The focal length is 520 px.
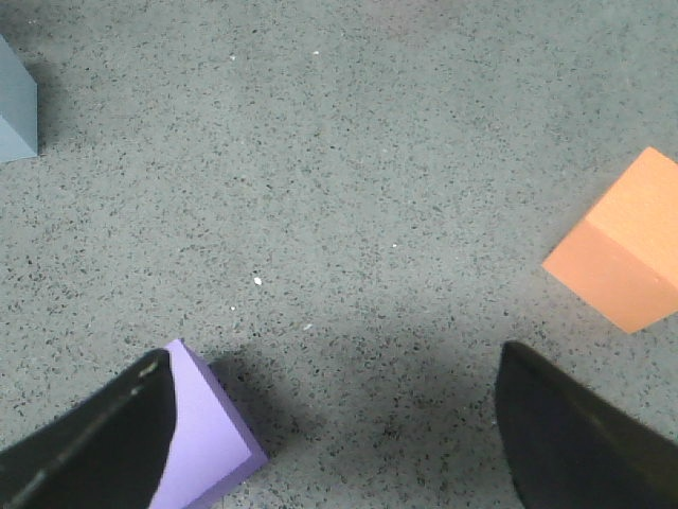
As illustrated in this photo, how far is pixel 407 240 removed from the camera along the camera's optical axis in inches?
12.38

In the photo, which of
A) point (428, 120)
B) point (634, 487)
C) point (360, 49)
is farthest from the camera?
point (360, 49)

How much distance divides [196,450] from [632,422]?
0.175m

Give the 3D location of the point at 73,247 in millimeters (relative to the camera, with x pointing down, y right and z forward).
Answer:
(3, -154, 309)

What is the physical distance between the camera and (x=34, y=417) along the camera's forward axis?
0.888ft

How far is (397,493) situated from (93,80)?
322 mm

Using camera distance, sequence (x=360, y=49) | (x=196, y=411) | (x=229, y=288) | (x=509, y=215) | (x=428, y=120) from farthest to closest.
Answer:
(x=360, y=49) → (x=428, y=120) → (x=509, y=215) → (x=229, y=288) → (x=196, y=411)

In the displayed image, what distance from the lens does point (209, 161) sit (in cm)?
33.5

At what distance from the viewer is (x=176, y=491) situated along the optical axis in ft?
0.668

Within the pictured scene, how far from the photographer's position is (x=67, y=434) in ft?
0.246

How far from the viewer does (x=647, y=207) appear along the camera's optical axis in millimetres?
255

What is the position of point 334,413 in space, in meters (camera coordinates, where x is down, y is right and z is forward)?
(0.089, -0.001, 0.274)

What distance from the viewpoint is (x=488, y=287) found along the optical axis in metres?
0.303

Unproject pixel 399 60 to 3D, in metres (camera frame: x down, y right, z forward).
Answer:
(-0.128, 0.045, 0.371)

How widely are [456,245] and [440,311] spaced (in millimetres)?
43

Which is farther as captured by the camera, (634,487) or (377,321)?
(377,321)

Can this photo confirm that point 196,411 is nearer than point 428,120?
Yes

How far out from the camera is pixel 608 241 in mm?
252

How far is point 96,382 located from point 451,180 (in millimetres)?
236

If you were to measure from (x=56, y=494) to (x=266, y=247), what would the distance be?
24.5 cm

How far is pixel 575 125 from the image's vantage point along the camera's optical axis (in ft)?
1.152

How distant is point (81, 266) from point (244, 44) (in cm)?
19.0

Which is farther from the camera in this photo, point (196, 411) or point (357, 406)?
point (357, 406)
